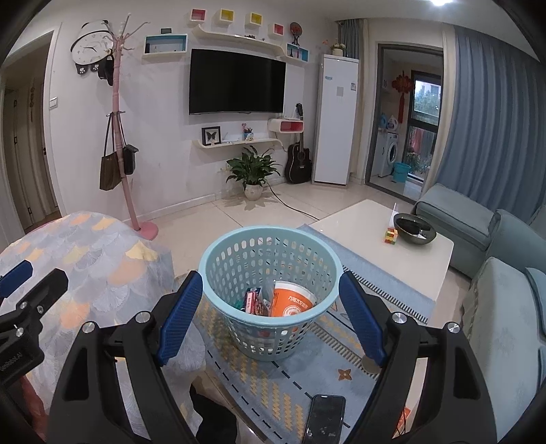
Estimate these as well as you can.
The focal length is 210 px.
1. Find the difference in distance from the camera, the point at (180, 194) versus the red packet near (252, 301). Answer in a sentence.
The depth of the point at (180, 194) minus the depth of the red packet near (252, 301) comes out to 1432 mm.
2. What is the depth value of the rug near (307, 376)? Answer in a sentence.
The rug near (307, 376) has a depth from the camera of 396 mm.
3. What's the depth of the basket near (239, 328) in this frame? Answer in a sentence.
Seen from the camera, the basket near (239, 328) lies at a depth of 336 mm.
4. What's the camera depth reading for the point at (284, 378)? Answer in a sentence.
By my estimate, the point at (284, 378) is 391 mm from the camera.
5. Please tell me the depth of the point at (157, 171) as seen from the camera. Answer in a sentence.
The range from the camera to the point at (157, 171) is 1623 mm.
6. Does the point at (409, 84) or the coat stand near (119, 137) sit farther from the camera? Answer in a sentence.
Given the point at (409, 84) and the coat stand near (119, 137), the farther one from the lens is the point at (409, 84).
